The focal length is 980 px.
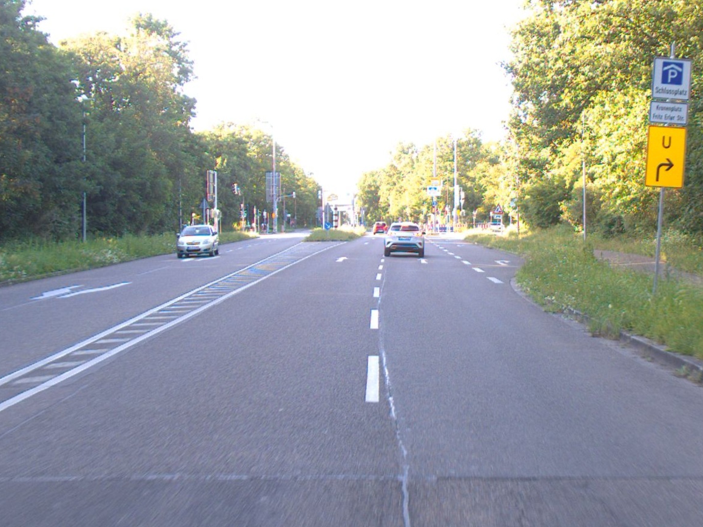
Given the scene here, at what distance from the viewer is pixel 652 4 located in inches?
1219

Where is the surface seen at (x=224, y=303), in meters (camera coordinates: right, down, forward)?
(-2.31, 0.68, 18.22)

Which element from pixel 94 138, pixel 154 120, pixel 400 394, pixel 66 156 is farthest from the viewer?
pixel 154 120

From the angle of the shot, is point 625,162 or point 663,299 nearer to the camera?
point 663,299

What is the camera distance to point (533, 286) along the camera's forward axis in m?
21.3

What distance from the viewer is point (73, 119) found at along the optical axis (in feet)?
179

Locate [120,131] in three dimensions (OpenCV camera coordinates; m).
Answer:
(-17.00, -9.33, 73.92)

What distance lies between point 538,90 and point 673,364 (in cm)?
2581

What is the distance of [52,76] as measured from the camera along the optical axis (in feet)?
177

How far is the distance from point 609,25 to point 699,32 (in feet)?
9.43

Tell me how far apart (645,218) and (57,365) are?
39.2 meters

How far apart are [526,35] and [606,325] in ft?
80.3

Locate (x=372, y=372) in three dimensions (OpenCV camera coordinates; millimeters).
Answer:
(221, 1050, 10050)

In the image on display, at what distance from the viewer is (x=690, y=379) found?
32.1ft

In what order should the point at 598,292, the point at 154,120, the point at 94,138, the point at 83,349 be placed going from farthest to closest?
the point at 154,120
the point at 94,138
the point at 598,292
the point at 83,349

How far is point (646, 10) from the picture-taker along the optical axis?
31.0 metres

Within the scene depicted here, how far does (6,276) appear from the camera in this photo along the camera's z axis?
97.3 feet

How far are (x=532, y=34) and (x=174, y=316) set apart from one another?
941 inches

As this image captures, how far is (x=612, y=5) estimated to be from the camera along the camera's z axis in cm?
3206

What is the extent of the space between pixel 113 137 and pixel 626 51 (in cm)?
4434

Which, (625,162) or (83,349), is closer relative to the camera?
(83,349)

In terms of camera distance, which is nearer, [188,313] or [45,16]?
[188,313]

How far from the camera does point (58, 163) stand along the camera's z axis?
55.9m
